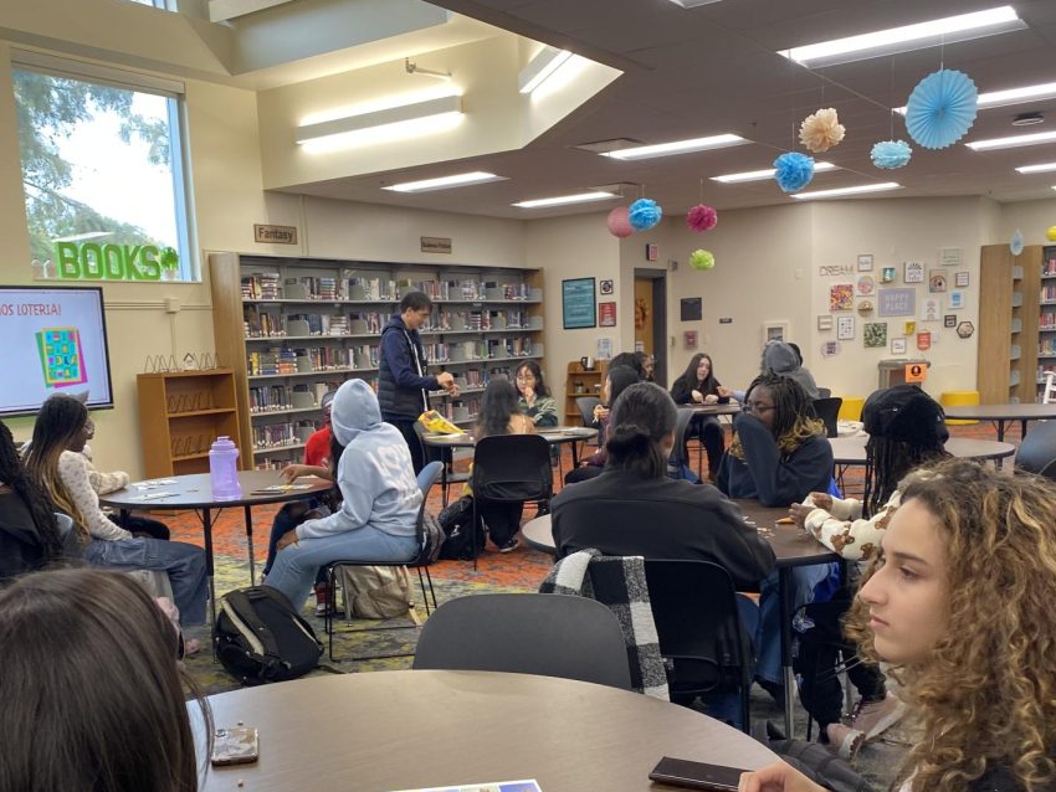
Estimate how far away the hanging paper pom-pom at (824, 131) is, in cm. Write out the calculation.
Endpoints: (799, 142), (839, 117)
True size ≈ 26.6 cm
Size in pixels = √((839 - 799)² + (142 - 117)²) = 47 px
Focal length ≈ 1010 px
Distance from the camera = focal length × true size / size in pixels = 1010 × 26.6 / 47 = 571.6 cm
